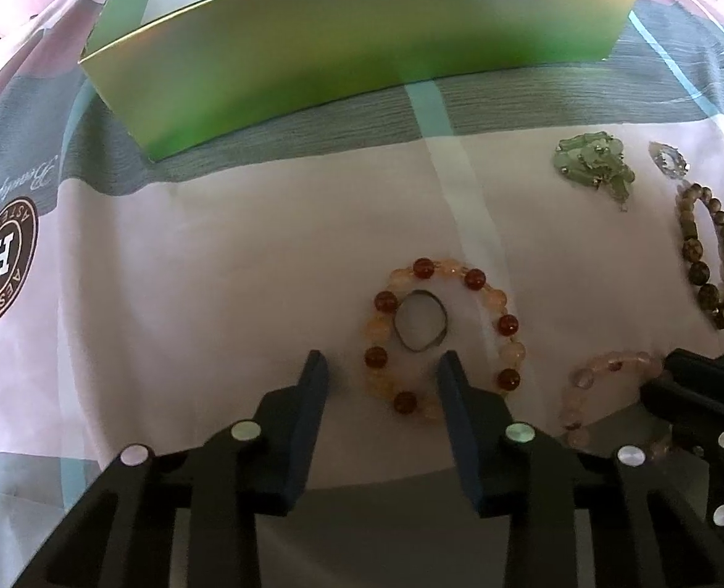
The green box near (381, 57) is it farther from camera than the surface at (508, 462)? yes
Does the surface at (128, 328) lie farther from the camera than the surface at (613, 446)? yes
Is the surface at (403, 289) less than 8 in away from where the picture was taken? yes
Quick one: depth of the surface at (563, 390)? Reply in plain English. The surface at (563, 390) has a depth from the camera of 4.8 in.
